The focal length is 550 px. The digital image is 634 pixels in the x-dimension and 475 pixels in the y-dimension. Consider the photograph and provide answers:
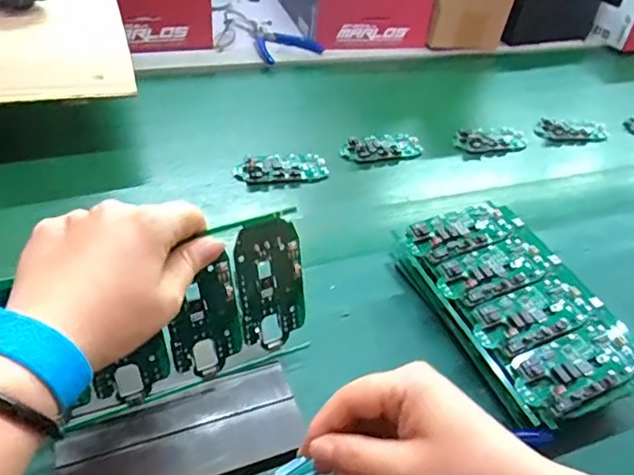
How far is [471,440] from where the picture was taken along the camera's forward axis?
260 millimetres

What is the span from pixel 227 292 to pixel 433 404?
14.5cm

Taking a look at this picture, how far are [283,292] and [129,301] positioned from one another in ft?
0.419

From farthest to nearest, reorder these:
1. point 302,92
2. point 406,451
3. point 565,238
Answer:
point 302,92 > point 565,238 > point 406,451

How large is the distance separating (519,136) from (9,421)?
2.063ft

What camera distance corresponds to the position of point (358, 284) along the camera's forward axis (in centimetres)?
47.2

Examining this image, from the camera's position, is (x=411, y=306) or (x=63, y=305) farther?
(x=411, y=306)

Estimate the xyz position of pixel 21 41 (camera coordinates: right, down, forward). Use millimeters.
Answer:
(-295, -196, 547)

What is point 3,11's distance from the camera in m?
0.575

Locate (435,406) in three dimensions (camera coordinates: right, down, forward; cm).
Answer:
(5.9, 8.4, 27.3)

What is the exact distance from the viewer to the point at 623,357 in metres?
0.396

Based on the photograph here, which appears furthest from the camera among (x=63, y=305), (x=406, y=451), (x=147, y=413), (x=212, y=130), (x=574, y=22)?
(x=574, y=22)

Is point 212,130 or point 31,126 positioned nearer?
point 31,126

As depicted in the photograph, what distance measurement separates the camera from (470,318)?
0.415 metres

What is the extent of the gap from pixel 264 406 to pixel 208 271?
10.0cm

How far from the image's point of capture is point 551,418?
0.363 m

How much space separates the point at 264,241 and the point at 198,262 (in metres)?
0.047

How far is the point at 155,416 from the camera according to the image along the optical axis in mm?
349

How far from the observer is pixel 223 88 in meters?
0.727

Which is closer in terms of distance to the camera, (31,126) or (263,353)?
(263,353)

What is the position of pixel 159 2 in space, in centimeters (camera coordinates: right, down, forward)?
(-20.6, -30.8, 71.9)

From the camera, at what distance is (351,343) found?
0.430 m

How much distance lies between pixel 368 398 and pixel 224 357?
0.382 ft
